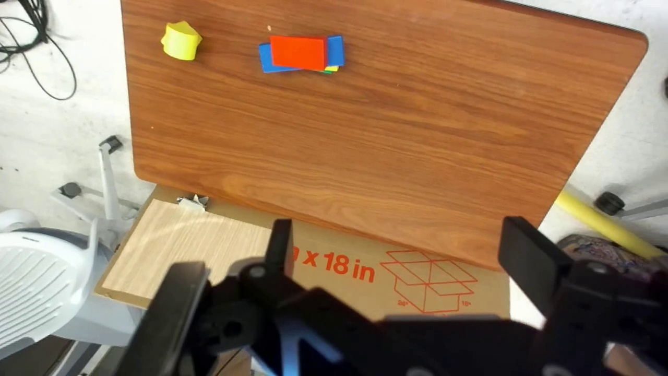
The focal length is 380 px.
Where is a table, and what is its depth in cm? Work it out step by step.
Position in the image: (392, 141)
Edges: (125, 52), (583, 154)
Span in the image = sqrt((583 - 125)^2 + (154 - 52)^2) = 469 px
Actual span ≈ 59.7 cm
Distance = focal length * actual span / span in the image = 380 * 59.7 / 469 = 48.4 cm
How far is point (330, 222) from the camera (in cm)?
58.2
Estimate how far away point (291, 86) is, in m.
0.49
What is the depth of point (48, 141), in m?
1.62
